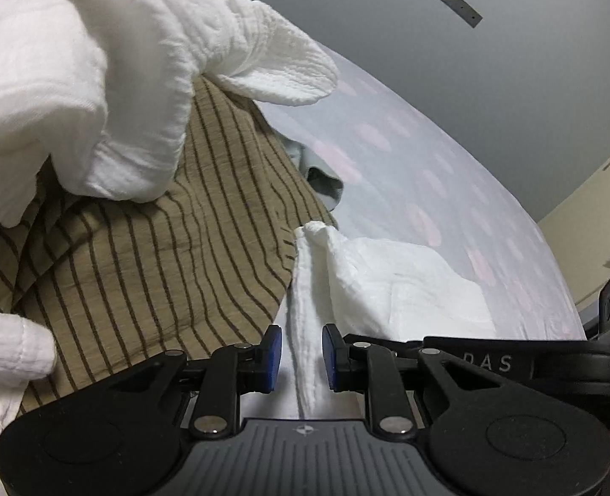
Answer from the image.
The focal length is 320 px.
**Question:** Does the point at (89, 328) or the point at (79, 148) sit farther from the camera?
**Answer:** point at (89, 328)

**Question:** From the camera, how far is the point at (424, 151) in centimeters? No need to be exact. Just the number.
**Answer:** 64

**Question:** Depth of the point at (185, 311) from the viewer in centimeters? No need to be exact. Just the number.
**Answer:** 16

**Question:** Need depth of the point at (238, 266) from the camera. In centimeters, please. No need to be exact. Just the number.
**Answer:** 20

